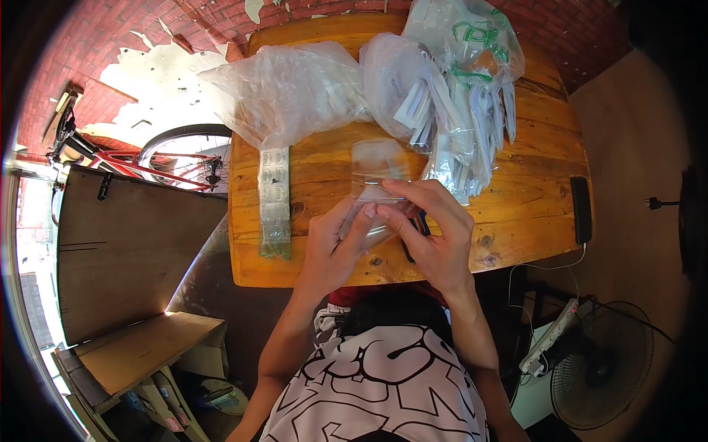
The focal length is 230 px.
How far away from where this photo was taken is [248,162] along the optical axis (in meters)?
0.369

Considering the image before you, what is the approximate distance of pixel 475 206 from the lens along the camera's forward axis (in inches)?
13.79

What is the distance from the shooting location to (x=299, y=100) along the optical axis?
0.954 ft

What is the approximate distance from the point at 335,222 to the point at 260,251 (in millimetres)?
179

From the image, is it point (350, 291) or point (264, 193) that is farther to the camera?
point (350, 291)

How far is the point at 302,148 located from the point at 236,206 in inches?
6.14

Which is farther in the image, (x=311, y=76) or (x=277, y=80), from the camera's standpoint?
(x=311, y=76)

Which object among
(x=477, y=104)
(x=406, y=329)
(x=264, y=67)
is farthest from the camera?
(x=406, y=329)

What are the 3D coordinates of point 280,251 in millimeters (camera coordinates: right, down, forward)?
(-114, 49, 353)

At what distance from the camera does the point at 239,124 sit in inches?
12.62

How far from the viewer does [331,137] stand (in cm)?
36.6

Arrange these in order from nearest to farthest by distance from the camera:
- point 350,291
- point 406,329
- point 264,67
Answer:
point 264,67 < point 406,329 < point 350,291

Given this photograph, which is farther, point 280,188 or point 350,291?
point 350,291

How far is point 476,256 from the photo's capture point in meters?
0.347

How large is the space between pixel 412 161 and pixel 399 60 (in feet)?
0.546

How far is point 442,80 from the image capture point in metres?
0.283

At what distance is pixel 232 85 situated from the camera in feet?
0.895

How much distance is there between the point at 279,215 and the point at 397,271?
0.211 m

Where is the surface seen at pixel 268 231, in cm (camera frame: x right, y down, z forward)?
(-13.4, 1.6, 35.0)

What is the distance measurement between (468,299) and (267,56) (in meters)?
0.414

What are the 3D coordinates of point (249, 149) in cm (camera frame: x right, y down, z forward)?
(-18.6, -13.2, 36.9)

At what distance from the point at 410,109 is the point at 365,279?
27.4 cm

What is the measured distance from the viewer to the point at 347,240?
0.807 feet
